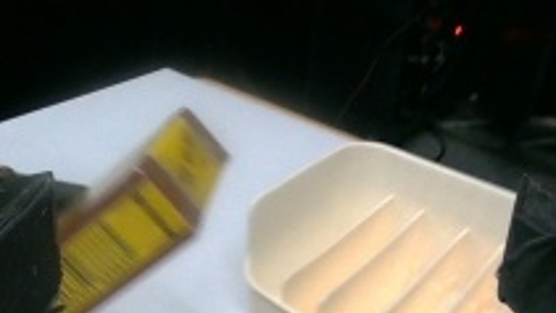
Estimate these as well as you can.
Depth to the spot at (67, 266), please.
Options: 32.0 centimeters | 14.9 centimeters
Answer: 14.9 centimeters
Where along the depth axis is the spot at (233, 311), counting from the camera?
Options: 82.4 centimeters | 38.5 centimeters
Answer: 38.5 centimeters
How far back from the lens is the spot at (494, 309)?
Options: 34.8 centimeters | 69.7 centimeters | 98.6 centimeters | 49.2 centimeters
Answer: 34.8 centimeters
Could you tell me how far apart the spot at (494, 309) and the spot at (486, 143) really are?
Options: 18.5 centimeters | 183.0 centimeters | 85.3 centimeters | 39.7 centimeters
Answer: 183.0 centimeters
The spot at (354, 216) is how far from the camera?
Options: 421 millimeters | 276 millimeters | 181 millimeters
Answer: 421 millimeters
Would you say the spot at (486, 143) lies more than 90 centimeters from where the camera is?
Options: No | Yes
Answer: Yes
